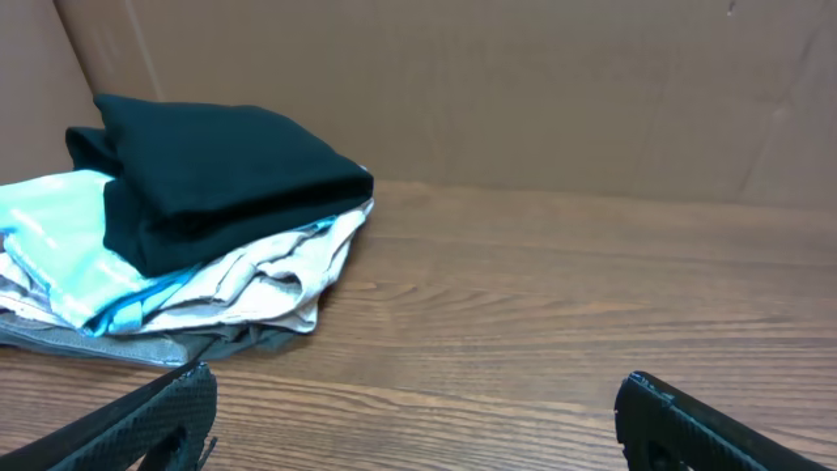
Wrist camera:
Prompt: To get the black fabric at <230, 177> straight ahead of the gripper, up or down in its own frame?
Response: It's down in the gripper's frame.

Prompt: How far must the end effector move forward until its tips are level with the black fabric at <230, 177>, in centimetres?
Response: Close to 24.9 centimetres.

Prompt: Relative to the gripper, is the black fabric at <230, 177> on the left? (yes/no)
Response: yes

